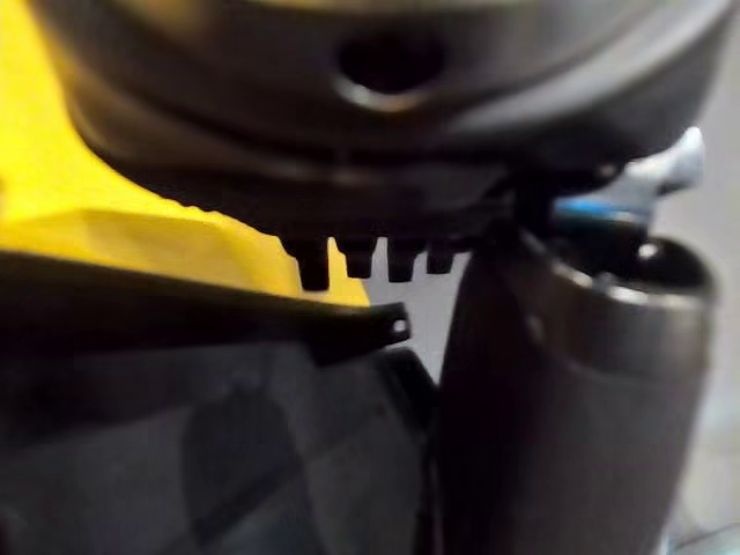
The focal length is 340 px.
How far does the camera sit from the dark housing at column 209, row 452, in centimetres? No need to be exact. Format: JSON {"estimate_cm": 8}
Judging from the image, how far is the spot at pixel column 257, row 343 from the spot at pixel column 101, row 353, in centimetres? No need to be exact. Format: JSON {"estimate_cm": 4}
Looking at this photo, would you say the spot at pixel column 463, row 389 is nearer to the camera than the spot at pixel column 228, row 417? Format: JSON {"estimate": true}
